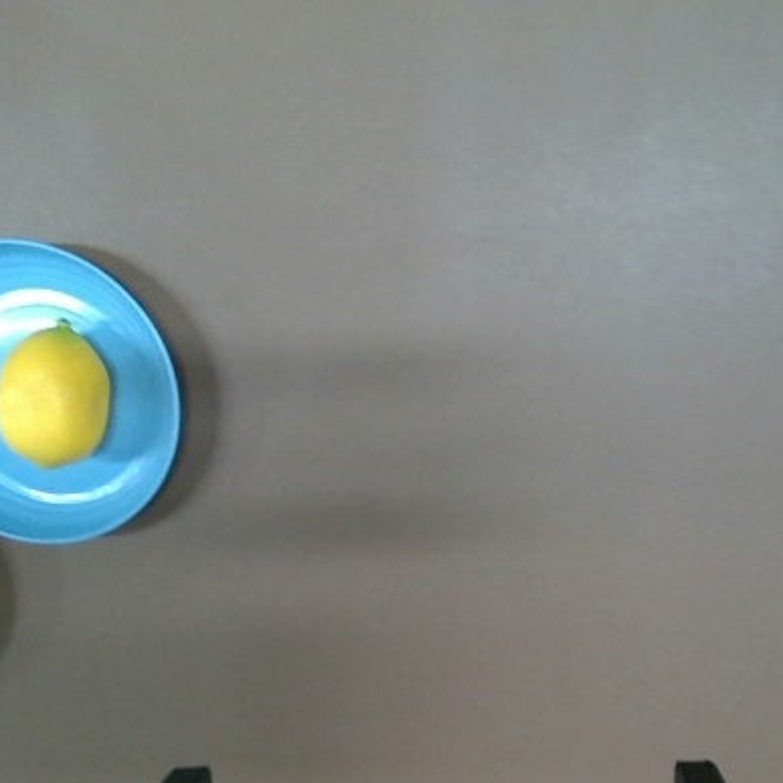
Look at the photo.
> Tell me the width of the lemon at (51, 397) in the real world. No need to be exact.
0.08 meters
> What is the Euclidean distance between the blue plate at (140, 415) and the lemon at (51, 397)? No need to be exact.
0.06 meters
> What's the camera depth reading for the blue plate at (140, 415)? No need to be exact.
0.52 meters
